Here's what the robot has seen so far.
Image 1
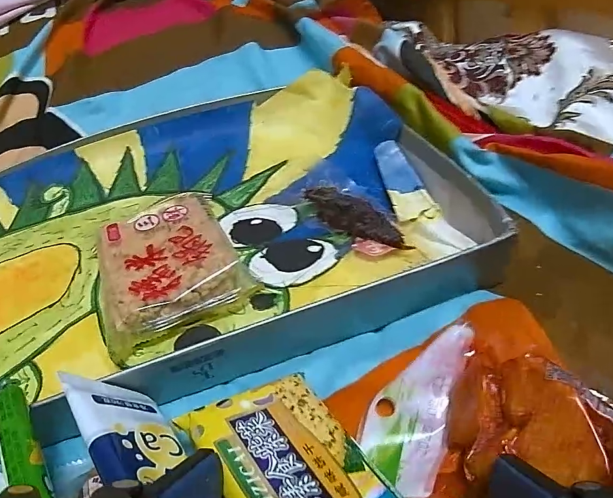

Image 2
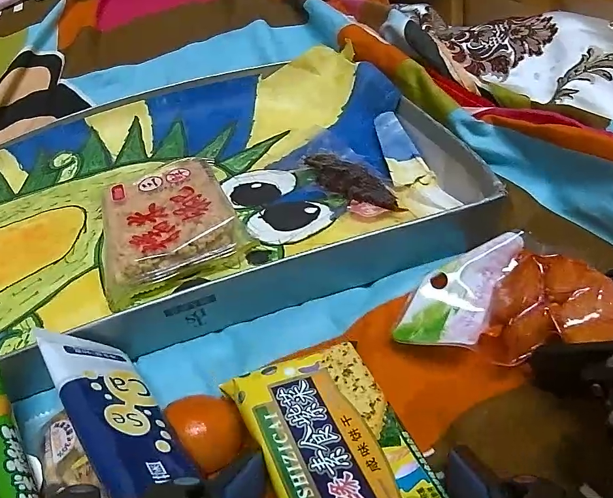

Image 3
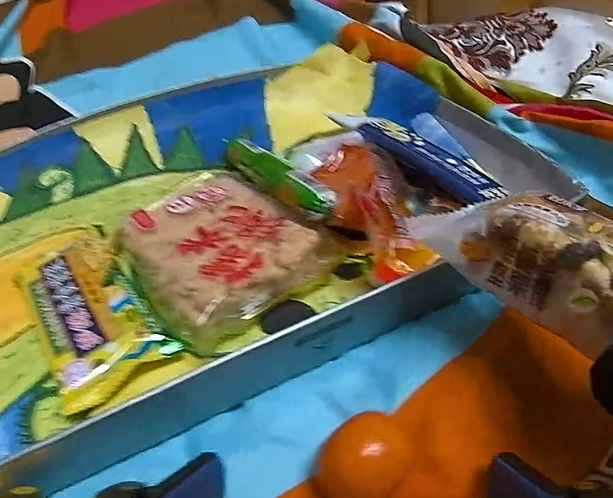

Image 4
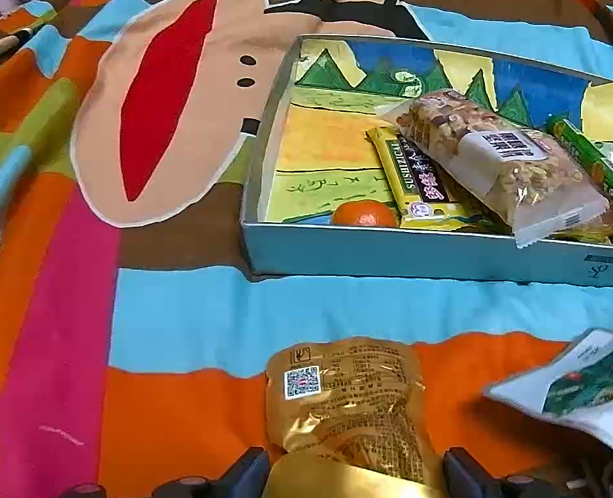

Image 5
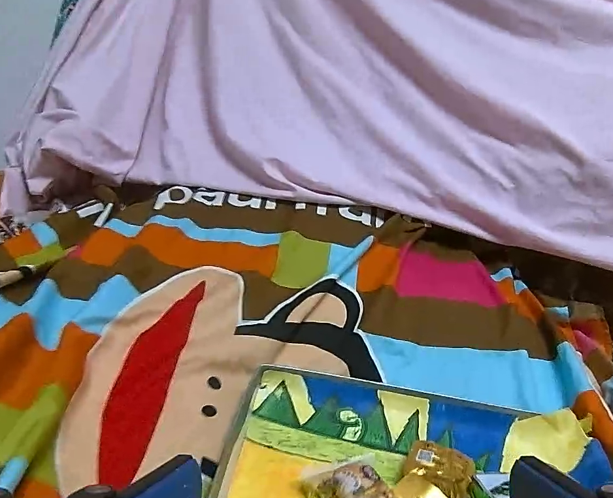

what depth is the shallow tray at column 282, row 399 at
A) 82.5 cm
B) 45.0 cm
B

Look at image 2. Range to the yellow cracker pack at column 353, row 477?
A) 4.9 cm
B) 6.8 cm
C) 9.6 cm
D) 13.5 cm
D

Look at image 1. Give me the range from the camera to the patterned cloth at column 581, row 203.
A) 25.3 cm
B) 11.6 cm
A

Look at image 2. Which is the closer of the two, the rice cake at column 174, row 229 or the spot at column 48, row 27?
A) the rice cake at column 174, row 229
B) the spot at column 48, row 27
A

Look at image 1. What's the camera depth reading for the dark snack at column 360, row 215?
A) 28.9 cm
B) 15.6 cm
A

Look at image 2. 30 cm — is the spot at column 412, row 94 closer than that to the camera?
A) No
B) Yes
A

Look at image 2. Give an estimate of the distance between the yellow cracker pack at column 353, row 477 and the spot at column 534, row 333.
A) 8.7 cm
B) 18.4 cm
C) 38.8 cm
A

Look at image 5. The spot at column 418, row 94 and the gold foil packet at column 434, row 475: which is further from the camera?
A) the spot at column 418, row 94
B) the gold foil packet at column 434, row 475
A

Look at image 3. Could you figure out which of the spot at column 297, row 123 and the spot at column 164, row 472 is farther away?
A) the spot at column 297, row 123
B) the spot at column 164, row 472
A

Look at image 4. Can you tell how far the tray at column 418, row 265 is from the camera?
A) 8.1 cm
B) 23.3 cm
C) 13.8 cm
B

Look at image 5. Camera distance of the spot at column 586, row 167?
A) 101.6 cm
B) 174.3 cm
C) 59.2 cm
C

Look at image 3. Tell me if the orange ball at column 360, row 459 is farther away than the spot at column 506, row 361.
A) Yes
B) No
B

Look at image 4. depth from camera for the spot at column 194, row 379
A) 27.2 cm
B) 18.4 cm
B

